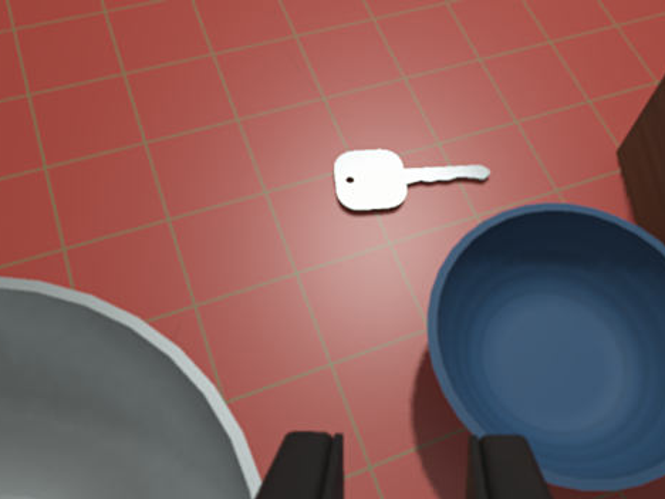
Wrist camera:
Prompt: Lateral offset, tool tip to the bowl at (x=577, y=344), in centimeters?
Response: right 5.7

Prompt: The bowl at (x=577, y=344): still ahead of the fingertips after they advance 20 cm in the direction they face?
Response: no

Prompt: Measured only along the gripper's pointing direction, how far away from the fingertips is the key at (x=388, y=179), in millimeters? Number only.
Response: 162

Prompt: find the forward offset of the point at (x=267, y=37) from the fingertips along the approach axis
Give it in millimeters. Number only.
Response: 212

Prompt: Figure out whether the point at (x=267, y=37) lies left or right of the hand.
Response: left

